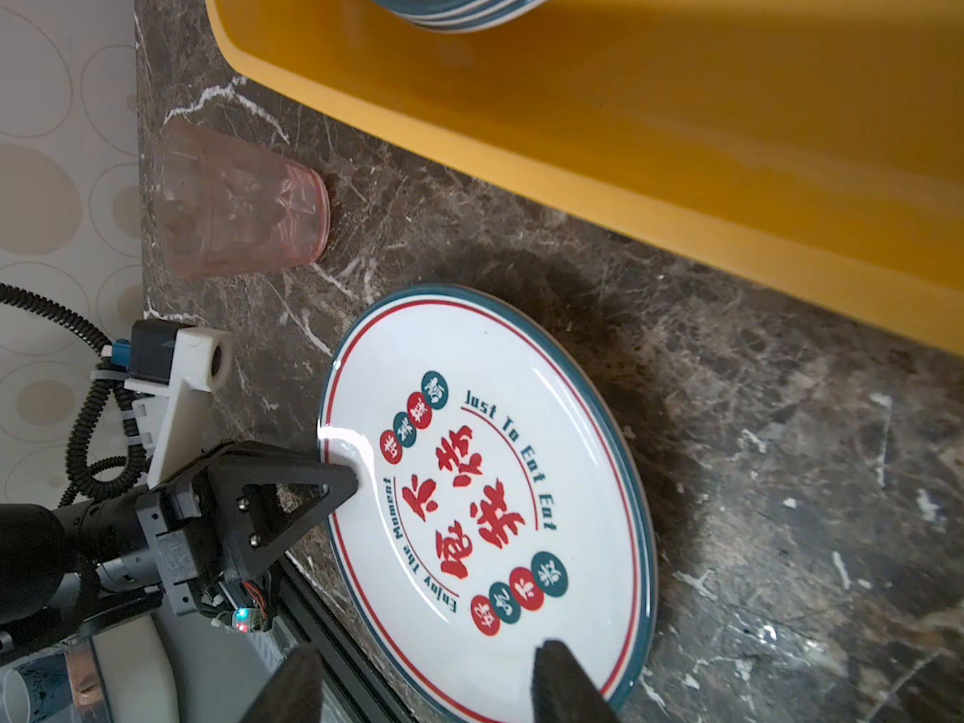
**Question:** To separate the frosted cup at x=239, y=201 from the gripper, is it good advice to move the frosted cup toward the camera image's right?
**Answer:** no

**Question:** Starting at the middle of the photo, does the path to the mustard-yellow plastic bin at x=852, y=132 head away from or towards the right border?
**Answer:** towards

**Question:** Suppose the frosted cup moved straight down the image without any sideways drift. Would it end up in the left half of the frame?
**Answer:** yes

